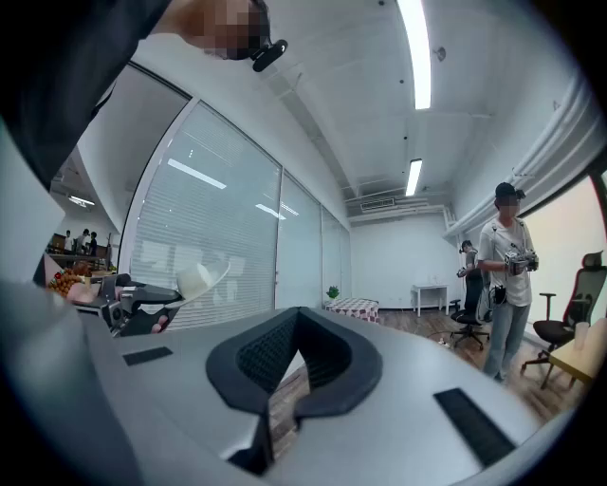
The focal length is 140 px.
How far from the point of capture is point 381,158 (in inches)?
98.39

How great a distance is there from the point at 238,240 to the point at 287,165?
45.02 inches

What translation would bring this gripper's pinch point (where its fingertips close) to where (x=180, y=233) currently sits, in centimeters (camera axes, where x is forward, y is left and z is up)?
(57.6, 68.1, 8.0)

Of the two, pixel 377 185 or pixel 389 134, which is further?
pixel 377 185

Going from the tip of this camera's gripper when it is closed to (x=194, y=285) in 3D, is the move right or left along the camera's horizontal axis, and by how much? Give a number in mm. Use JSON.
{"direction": "left", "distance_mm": 173}

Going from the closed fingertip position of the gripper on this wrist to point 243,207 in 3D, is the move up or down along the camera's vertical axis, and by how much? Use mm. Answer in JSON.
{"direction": "up", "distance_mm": 302}

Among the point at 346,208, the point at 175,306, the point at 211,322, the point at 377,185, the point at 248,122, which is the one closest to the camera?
the point at 175,306

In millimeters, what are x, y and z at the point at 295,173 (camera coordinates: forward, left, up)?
(1776, 72, 854)

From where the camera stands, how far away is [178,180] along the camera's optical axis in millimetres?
671

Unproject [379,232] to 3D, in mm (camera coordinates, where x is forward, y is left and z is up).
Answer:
(3956, -2342, 200)

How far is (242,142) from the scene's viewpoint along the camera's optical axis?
1100 millimetres

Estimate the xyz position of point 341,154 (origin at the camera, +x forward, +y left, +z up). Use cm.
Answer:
(256.3, -81.3, 168.0)

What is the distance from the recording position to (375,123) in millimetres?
1794

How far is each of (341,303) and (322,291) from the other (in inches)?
13.38

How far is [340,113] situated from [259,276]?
2476 mm

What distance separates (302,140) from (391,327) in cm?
388.5

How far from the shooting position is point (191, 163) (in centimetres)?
73.1

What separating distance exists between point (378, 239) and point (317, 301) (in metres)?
2.989

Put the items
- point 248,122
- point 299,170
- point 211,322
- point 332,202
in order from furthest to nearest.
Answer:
point 332,202 → point 299,170 → point 248,122 → point 211,322

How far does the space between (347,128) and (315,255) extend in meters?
2.149

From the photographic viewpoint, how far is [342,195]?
12.923ft

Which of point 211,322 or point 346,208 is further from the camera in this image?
point 346,208

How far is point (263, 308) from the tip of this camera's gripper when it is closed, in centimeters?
120.0

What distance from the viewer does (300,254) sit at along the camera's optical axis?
1.711 metres

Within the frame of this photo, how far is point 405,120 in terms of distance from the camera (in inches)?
61.79

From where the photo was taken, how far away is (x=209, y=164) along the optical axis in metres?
0.841

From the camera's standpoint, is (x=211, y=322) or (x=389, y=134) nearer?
(x=211, y=322)
